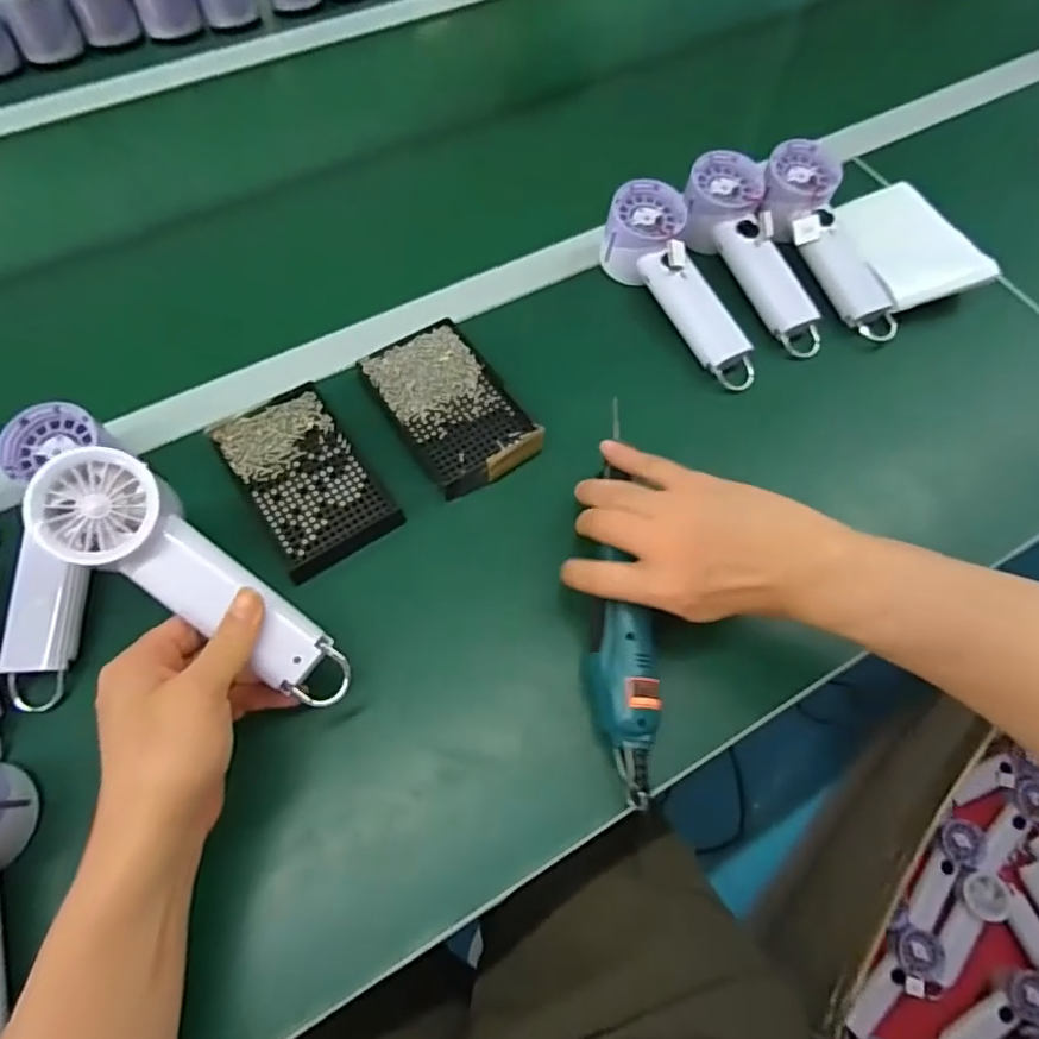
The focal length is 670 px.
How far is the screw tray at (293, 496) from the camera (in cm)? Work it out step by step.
Edges: (265, 404), (352, 554)
True size ≈ 12.8 cm
Size in pixels = sqrt((352 - 265)^2 + (554 - 404)^2) = 173 px
Depth = focal length * true size / size in pixels = 670 * 12.8 / 173 = 49.6 cm
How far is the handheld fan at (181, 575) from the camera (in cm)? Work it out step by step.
Edges: (33, 477), (350, 669)
True size ≈ 20.9 cm
Size in pixels = sqrt((350 - 33)^2 + (669 - 477)^2) = 371 px
Depth = focal length * true size / size in pixels = 670 * 20.9 / 371 = 37.7 cm
